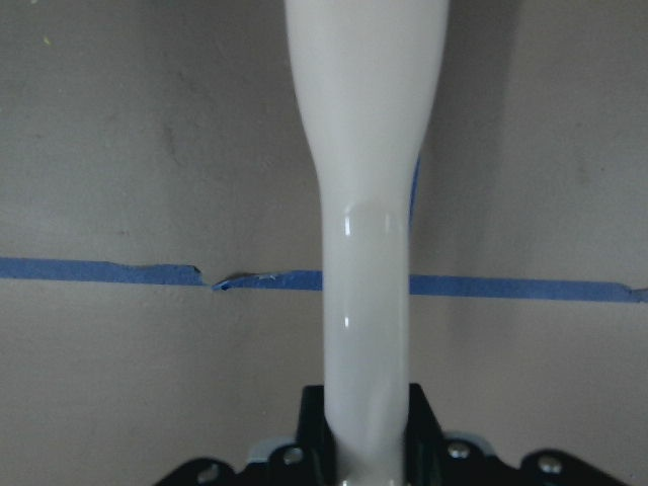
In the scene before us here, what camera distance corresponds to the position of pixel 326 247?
0.430 feet

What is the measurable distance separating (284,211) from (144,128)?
6.1cm

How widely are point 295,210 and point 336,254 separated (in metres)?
0.067

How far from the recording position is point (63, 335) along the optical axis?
21.4cm

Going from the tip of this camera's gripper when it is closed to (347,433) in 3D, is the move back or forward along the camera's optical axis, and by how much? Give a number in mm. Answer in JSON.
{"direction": "back", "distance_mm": 32}

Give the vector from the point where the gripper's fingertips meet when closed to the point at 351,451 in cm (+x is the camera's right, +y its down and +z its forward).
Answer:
(-0.5, -0.1, -3.1)

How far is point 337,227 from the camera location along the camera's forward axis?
0.416 ft

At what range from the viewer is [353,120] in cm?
12.0

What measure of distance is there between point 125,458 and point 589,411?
0.241 metres

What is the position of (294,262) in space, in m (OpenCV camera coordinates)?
(-0.013, 0.008, 0.201)

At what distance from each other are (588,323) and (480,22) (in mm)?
142

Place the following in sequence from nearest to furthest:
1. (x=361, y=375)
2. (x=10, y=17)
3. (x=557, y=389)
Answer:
1. (x=361, y=375)
2. (x=10, y=17)
3. (x=557, y=389)

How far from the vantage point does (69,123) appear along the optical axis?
0.176 meters

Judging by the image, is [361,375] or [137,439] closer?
[361,375]

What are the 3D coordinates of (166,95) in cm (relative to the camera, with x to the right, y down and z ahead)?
(-5.8, -5.5, 17.2)

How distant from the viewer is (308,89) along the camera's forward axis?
124 mm

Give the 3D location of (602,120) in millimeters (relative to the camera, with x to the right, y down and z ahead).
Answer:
(105, -47, 178)

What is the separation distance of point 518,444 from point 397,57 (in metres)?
0.215

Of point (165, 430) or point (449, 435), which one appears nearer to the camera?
point (449, 435)

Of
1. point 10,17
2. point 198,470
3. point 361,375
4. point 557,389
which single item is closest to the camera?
point 198,470

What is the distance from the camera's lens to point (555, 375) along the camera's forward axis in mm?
227

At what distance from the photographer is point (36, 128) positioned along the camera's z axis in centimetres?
17.6

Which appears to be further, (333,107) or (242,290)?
(242,290)

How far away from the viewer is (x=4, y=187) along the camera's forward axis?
186mm

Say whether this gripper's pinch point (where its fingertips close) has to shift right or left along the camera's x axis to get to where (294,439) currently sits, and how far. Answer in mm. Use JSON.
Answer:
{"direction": "left", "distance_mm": 20}

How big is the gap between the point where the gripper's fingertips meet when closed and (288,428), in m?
0.092
